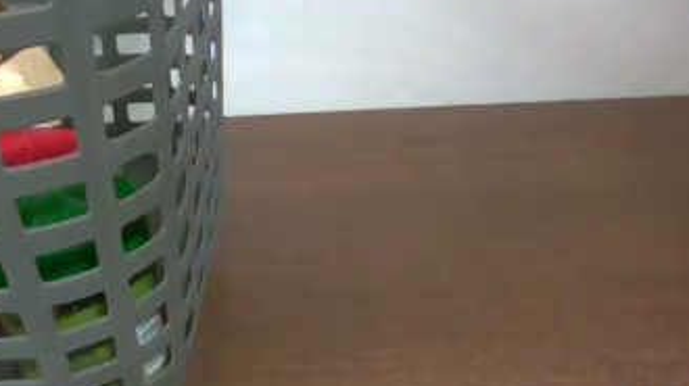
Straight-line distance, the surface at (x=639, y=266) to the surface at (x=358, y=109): twenty-nine centimetres.
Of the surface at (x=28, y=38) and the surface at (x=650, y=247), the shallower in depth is the surface at (x=28, y=38).
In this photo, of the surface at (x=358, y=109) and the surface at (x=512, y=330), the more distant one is the surface at (x=358, y=109).
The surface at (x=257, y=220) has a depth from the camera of forty-six centimetres.
